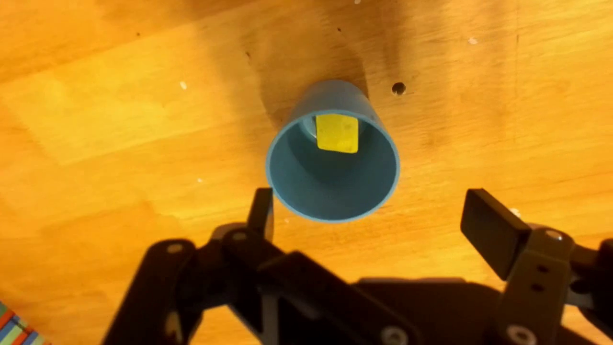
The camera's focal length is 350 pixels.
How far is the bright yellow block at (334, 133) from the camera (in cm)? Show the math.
Physical size ~ 2.9 cm
Opposite edges: (315, 133), (358, 133)
Size in pixels = 358 - 315 = 43 px
Distance = focal length * physical size / size in pixels = 350 * 2.9 / 43 = 23.6 cm
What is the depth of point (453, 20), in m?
0.228
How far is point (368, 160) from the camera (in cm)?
23.7
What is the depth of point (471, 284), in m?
0.095
